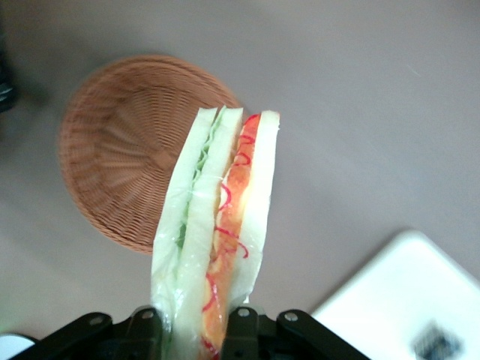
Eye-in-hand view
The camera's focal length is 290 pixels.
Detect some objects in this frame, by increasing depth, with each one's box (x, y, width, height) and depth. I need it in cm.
brown wicker basket: [59, 56, 182, 198], 44.9 cm
white tray: [313, 231, 167, 129], 49.7 cm

